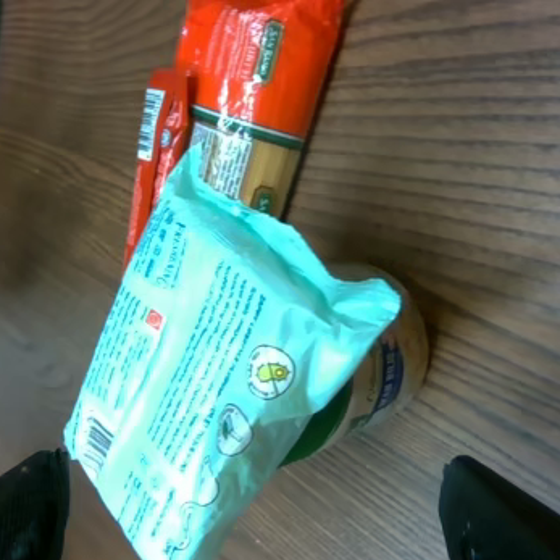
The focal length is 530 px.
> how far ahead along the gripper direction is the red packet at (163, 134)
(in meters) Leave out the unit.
0.173
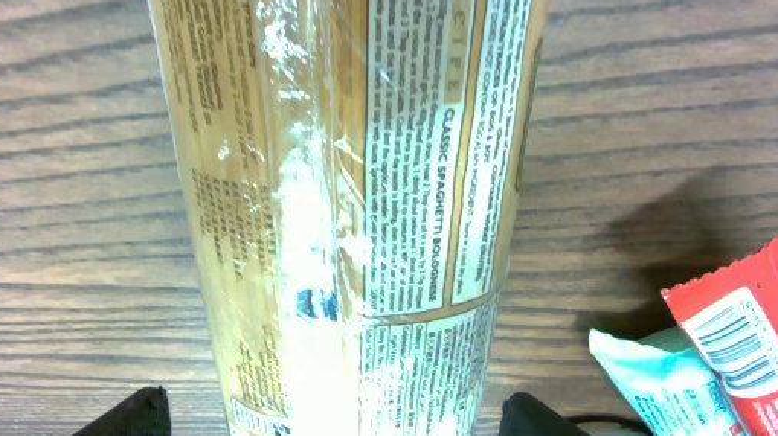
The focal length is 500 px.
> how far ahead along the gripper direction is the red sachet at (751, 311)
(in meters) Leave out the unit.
0.025
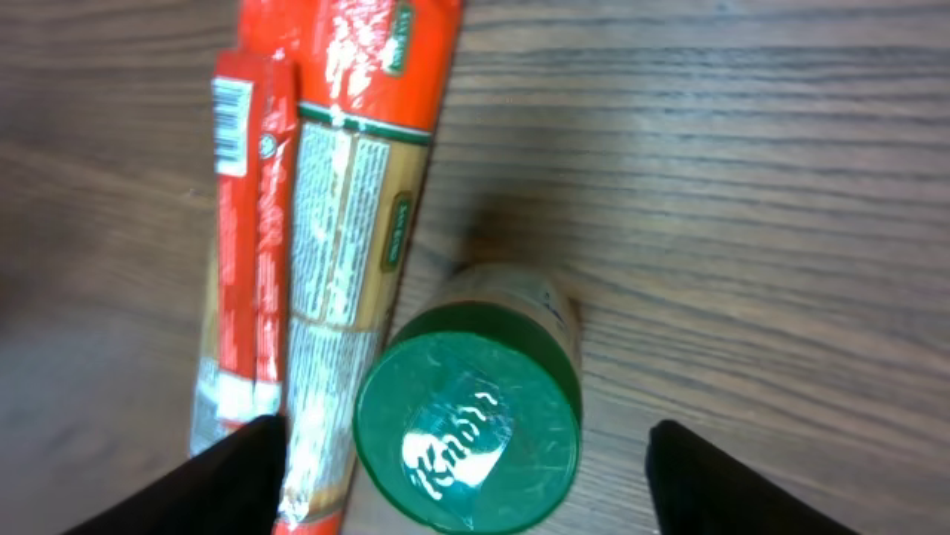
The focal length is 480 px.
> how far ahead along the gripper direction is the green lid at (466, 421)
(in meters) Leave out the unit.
0.030
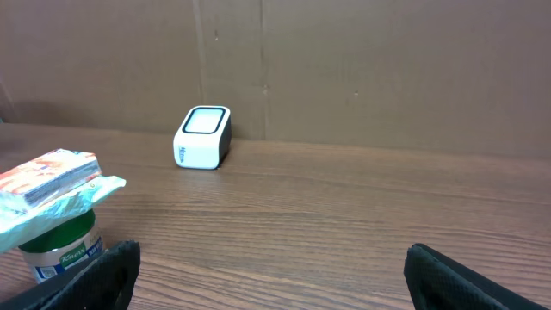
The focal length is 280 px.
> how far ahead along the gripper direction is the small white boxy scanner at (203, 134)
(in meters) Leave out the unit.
0.414
